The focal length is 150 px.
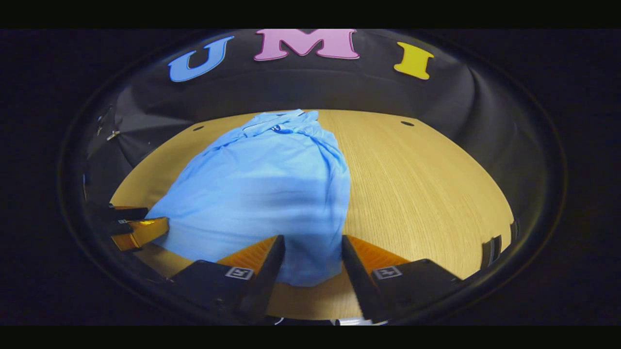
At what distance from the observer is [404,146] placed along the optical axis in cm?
30.8

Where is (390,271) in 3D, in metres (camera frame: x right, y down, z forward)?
(0.050, 0.061, 0.065)

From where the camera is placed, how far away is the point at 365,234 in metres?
0.158

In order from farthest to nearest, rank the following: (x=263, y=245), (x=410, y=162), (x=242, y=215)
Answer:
1. (x=410, y=162)
2. (x=242, y=215)
3. (x=263, y=245)

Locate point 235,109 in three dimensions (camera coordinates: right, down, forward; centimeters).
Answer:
(-36.9, -42.2, 53.8)

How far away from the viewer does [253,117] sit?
0.489 m

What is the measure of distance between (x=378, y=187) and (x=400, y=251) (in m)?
0.118

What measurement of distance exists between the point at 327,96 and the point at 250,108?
1.188 feet

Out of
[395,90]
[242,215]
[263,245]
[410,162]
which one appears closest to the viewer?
[263,245]

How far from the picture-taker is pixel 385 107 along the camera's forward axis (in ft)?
1.683

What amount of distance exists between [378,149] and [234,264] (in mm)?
333

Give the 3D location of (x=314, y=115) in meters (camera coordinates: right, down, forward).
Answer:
(0.011, -0.273, 0.445)

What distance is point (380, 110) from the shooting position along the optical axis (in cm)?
53.7

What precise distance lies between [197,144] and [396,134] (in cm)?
63.9

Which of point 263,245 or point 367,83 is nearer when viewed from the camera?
point 263,245

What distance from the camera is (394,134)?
0.359 metres

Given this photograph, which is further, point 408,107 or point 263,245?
point 408,107

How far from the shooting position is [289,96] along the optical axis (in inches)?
19.91

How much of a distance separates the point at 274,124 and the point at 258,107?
12.18 inches

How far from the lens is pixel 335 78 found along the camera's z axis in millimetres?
406

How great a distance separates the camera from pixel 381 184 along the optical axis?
0.702 ft

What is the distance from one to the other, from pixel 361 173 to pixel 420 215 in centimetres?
12.7

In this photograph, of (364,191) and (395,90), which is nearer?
(364,191)
